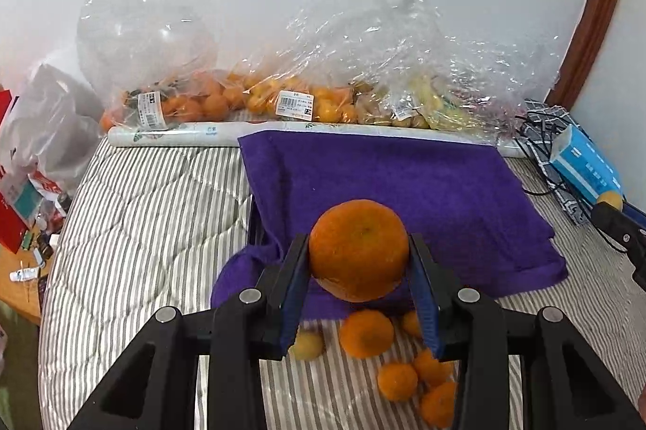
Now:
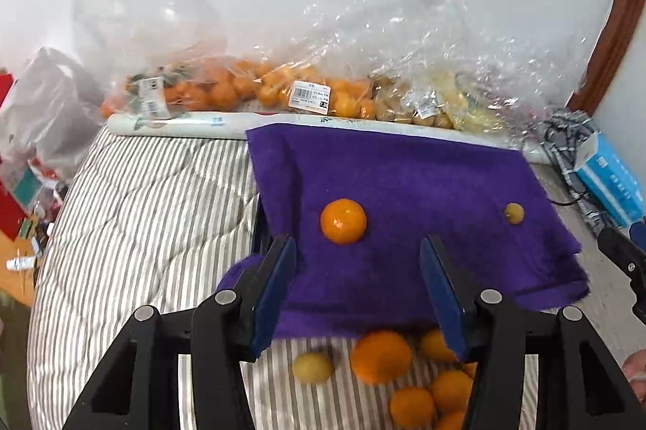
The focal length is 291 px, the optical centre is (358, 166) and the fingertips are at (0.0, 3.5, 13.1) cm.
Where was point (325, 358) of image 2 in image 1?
[316, 337]
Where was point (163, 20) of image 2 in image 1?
[160, 40]
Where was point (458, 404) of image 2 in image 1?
[441, 379]
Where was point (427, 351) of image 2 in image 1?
[409, 330]
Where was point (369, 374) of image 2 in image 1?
[356, 349]
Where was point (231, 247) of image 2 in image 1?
[229, 242]
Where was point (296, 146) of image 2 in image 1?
[284, 150]
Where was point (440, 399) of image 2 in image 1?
[424, 374]
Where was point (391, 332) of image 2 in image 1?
[374, 311]
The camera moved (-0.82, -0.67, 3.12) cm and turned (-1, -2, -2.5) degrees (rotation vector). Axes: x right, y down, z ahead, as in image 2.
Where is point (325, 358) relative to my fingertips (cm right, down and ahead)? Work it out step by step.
Match in image 1: (316, 337)
Lens distortion: too large to triangulate
Depth ≈ 17.3 cm
Right of the camera ≈ -2.3 cm
Down from the camera ≈ 13.7 cm
Offset = (right, down, depth) - fingertips = (-2.3, 13.7, 17.3) - (0.0, 3.5, 13.1) = (-2.3, 10.2, 4.2) cm
Would the fingertips close on that exact spot? no
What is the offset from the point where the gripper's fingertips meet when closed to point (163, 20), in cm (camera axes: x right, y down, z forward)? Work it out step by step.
Match in image 1: (160, 40)
Lens distortion: noticeable, but triangulation still works here
Corrected for the turn = (160, 40) rotated by (1, 2, 2.5) degrees = (179, 29)
Shift in x = 179 - 163 = 16 px
Pixels from centre = 179 - 358 = -179 px
Depth = (focal length · move right - pixels from centre · move ahead) / shift = (291 · (-0.82) - (-179) · 3.12) / 16 = (-238.62 - (-558.48)) / 16 = 319.86 / 16 = 20.0 cm
Right of the camera ≈ -18.1 cm
Down from the camera ≈ -13.6 cm
Offset = (right, down, depth) - fingertips = (-18.1, -13.6, 20.0) - (0.0, 3.5, 13.1) = (-18.1, -17.1, 6.9) cm
Would the fingertips close on that exact spot? no
